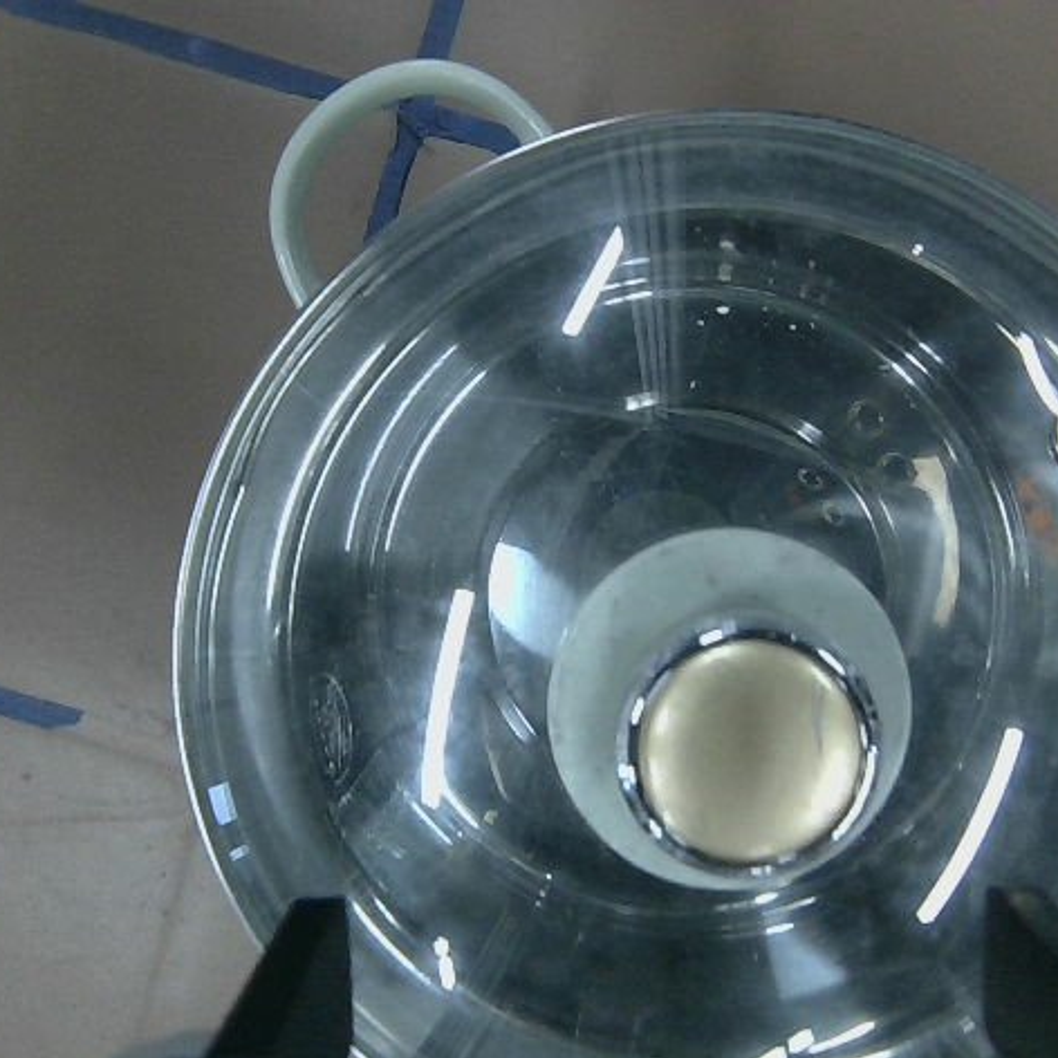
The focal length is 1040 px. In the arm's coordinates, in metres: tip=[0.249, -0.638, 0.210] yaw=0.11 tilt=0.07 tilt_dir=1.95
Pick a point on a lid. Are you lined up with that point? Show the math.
Lid: at (725, 565)
Going straight down, the gripper lands at: (656, 875)
Offset right in the picture ≈ 0.014 m
Offset up in the picture ≈ 0.053 m
Picture right, in the arm's axes = (cos(yaw), sin(yaw)) = (cos(0.11), sin(0.11)) = (0.994, 0.110)
Picture up, in the arm's axes = (-sin(yaw), cos(yaw)) = (-0.110, 0.994)
Move = offset right × picture right + offset up × picture up = 0.014 × (0.994, 0.110) + 0.053 × (-0.110, 0.994) = (0.008, 0.054) m
Target = tip + move = (0.249, -0.638) + (0.008, 0.054) = (0.257, -0.584) m
Distance to move = √(0.008² + 0.054²) = 0.055 m
Lined up (within 0.02 m)? 0.055 ≥ 0.02, so no
